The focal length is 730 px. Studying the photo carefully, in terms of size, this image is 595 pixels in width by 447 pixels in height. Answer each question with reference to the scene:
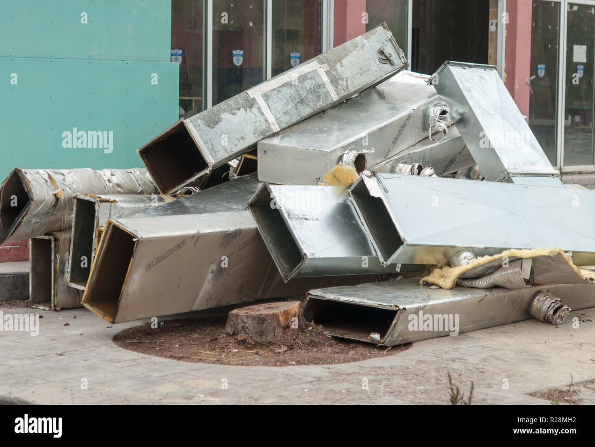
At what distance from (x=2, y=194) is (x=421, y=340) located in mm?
3387

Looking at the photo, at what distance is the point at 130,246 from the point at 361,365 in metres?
1.81

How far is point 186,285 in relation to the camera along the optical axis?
16.1 feet

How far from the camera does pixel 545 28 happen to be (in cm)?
1110

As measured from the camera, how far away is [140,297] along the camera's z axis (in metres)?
4.68

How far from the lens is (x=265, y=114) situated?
6.22m

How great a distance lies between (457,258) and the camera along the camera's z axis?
5117 millimetres

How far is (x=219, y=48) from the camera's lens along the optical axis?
8521mm

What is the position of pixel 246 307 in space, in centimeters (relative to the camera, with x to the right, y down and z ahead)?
(-34, 56, 489)

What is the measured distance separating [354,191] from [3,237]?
273 centimetres

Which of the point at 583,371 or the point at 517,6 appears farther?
the point at 517,6

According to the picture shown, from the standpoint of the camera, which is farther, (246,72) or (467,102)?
(246,72)

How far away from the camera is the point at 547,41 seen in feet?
36.6

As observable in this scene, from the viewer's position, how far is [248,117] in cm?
616

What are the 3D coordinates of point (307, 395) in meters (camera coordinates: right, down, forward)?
(0.05, 0.87, 3.69)

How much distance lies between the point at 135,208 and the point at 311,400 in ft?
9.00

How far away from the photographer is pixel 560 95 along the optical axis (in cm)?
1152

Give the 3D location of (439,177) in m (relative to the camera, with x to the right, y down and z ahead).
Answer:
(1.07, -0.35, 5.50)

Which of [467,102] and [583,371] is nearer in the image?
[583,371]

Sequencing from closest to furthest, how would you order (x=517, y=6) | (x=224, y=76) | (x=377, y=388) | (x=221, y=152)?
(x=377, y=388)
(x=221, y=152)
(x=224, y=76)
(x=517, y=6)

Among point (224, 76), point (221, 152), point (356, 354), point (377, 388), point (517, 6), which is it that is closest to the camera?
point (377, 388)

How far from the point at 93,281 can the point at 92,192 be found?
1.32m

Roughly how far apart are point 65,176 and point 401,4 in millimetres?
5802
